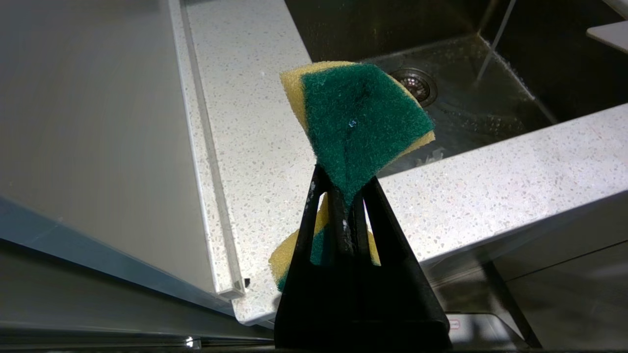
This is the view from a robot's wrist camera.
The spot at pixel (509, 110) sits 680 mm from the camera.
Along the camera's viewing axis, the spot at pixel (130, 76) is 286 mm out.
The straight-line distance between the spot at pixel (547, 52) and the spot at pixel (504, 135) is 190 mm.
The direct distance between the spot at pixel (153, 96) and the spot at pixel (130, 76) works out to 35 mm.
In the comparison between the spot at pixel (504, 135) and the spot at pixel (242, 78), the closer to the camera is the spot at pixel (242, 78).
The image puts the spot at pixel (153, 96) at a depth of 319 mm.
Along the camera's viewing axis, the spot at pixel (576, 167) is 350 mm out.
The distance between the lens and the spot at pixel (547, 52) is 644 mm.
